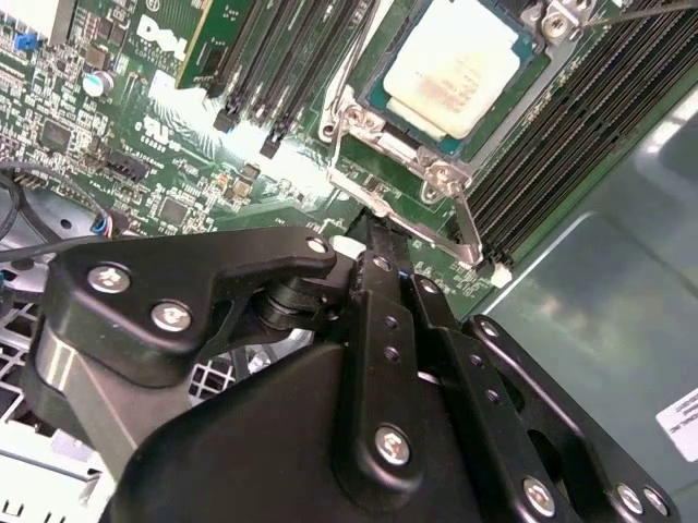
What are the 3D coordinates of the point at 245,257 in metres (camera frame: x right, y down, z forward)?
(-0.022, 0.000, 0.094)

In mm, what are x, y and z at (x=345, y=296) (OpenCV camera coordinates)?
(0, 10, 118)

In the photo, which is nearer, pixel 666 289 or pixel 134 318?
pixel 134 318

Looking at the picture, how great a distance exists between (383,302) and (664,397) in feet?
0.34

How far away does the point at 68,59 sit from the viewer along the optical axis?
0.570 ft

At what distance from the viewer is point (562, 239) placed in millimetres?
209

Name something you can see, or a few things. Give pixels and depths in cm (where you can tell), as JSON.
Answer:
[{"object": "cpu cover", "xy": [369, 129], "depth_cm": 18.4}, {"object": "thin lever", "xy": [412, 226]}]

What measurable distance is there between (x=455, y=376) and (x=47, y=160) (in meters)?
0.20

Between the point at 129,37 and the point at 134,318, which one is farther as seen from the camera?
the point at 129,37

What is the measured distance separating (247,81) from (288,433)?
0.15 m

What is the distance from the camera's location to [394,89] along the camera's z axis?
0.565 ft

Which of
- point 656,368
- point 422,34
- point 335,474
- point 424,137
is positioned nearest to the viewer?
point 335,474

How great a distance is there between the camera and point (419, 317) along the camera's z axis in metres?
0.12

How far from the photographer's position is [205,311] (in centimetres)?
7.4

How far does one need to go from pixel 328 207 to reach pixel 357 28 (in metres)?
0.08

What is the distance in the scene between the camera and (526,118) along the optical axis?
0.18m

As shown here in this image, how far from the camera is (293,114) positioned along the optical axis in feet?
0.60

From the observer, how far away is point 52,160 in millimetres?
197
